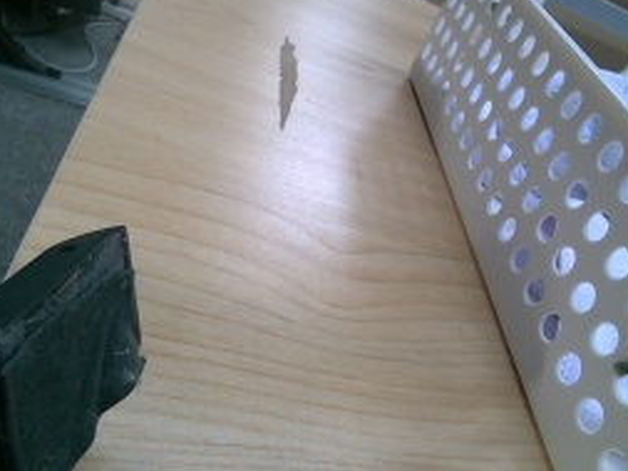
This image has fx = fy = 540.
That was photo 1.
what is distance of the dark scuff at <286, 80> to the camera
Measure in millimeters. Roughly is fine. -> 260
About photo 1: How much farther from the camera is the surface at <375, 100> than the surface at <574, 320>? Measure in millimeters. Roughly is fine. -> 129
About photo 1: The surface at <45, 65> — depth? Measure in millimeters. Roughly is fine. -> 1223
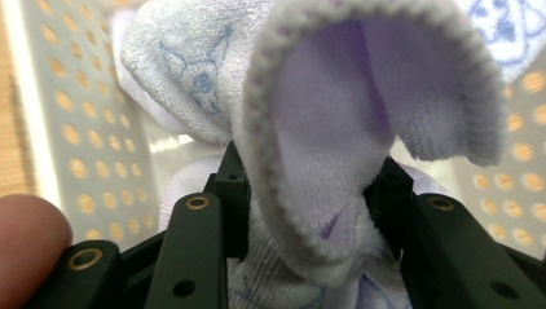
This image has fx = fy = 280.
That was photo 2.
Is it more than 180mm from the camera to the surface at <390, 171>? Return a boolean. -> false
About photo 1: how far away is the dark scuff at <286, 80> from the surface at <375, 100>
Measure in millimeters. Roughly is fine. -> 52
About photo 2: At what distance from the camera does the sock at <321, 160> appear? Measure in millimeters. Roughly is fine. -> 79
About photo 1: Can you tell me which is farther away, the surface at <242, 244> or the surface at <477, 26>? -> surface at <477, 26>
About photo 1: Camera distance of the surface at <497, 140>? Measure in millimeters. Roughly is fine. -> 216
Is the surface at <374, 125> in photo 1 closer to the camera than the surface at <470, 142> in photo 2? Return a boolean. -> false
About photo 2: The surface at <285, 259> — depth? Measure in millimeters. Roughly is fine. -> 77
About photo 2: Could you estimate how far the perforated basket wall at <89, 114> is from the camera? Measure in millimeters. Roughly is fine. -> 135
